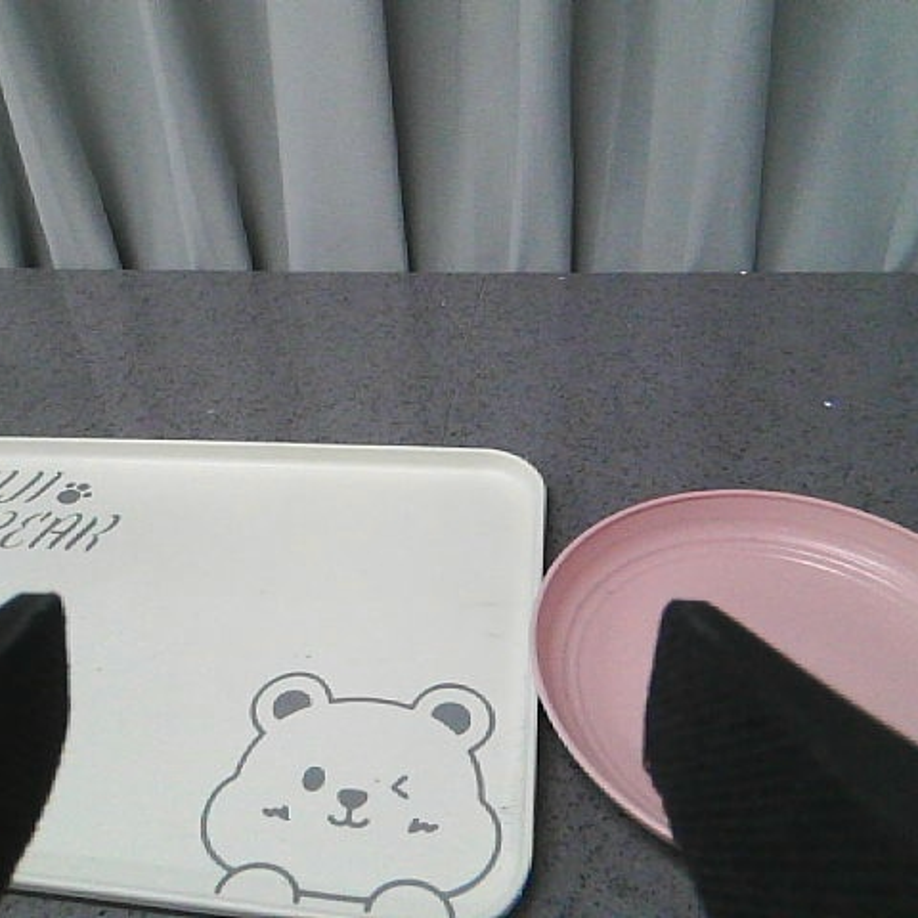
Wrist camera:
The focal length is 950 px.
* **axial distance tip to the pink plate:** 10.6 in
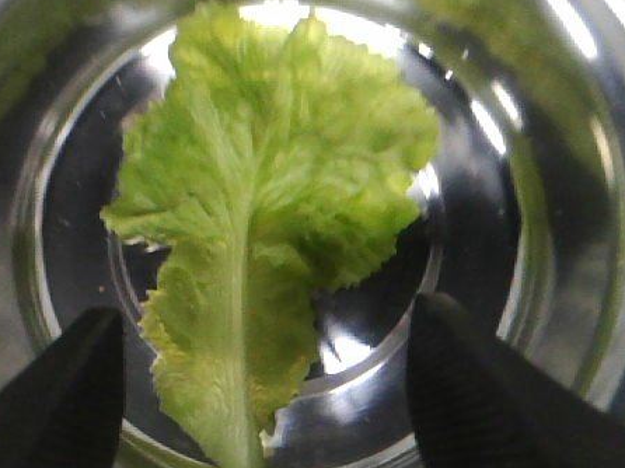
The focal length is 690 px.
* **axial distance tip to the lettuce leaf:** 5.9 in
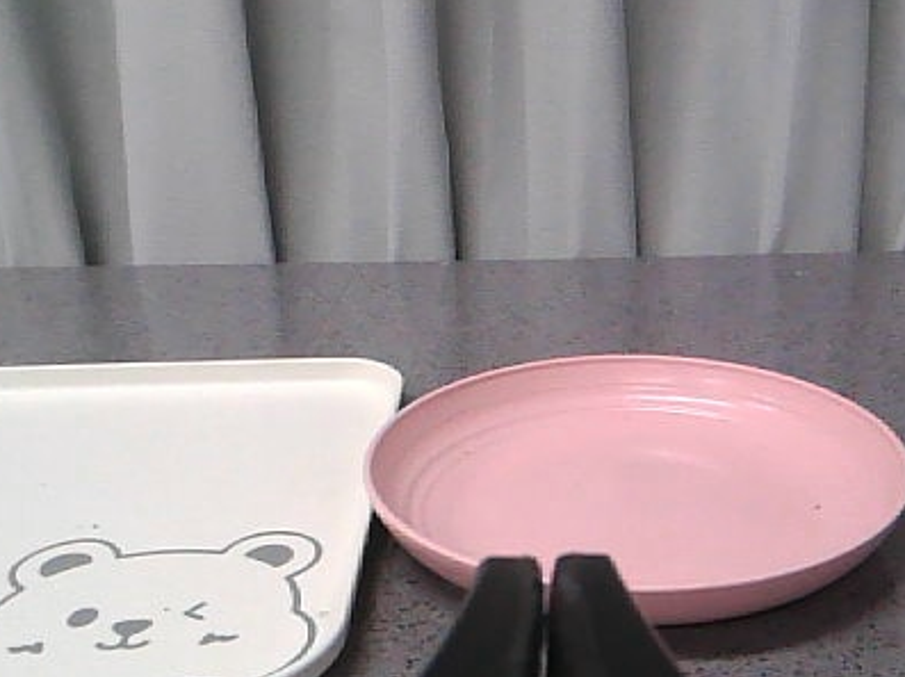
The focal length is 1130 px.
* **axial distance tip to the pink plate:** 11.4 in
